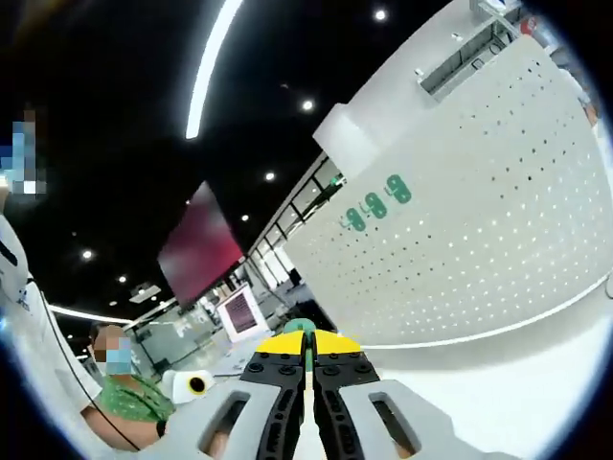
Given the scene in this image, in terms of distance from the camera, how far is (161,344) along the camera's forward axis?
13.077ft

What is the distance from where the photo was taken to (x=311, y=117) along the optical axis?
9.942 ft

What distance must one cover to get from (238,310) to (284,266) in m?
5.186

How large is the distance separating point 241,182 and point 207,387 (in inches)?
153.74

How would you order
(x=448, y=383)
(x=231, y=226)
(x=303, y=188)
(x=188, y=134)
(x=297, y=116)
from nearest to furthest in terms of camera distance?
(x=448, y=383) < (x=231, y=226) < (x=188, y=134) < (x=297, y=116) < (x=303, y=188)

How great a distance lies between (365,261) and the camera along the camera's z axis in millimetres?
375

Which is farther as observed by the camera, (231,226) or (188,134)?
(188,134)

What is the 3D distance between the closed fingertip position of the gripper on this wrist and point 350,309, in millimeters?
372

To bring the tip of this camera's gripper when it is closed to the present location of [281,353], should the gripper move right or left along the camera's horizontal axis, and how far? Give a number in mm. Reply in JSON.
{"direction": "left", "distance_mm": 24}

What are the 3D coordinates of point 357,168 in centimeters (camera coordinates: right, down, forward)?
(66.0, -95.6, 263.5)

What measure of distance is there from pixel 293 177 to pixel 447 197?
4.491 metres

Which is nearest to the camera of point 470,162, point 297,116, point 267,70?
point 470,162

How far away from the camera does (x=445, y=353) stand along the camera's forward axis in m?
0.278

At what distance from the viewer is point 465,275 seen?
0.791ft

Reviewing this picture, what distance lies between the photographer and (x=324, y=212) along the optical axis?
396 millimetres

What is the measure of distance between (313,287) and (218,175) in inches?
127.84

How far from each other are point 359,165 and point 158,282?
5448mm

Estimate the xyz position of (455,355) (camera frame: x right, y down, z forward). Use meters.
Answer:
(0.269, 0.217, 0.254)

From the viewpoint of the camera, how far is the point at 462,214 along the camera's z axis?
0.711ft

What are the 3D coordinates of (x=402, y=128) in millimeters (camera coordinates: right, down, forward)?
(1206, -1411, 2165)

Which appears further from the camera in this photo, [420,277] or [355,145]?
[355,145]

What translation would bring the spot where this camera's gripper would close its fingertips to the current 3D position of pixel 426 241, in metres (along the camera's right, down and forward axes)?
(0.166, -0.050, 0.144)

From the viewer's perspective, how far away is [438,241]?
25.8 centimetres

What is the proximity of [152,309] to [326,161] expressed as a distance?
604.6 centimetres

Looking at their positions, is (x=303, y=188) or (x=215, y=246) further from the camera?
(x=303, y=188)

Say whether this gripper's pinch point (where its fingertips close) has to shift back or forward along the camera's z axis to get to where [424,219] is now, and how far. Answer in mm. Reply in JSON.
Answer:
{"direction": "forward", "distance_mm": 134}

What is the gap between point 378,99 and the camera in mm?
2175
